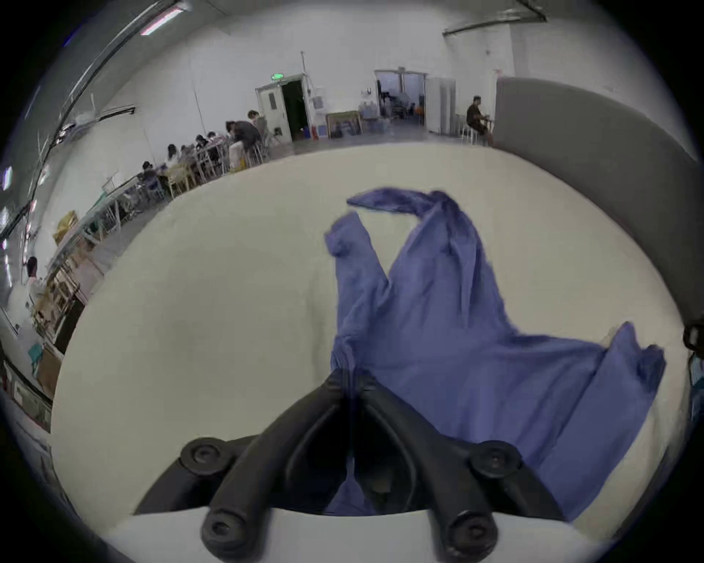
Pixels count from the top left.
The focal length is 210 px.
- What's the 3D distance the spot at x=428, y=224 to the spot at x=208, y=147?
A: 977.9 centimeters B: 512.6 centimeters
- B
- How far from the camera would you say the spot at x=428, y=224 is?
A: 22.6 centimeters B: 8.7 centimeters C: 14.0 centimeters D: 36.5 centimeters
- A
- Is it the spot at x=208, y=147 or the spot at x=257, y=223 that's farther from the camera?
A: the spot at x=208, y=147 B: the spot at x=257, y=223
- A
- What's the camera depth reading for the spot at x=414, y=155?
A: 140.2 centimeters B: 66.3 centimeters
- B
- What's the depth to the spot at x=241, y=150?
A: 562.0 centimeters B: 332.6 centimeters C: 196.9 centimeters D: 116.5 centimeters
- B
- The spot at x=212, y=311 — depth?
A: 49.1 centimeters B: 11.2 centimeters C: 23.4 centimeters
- C
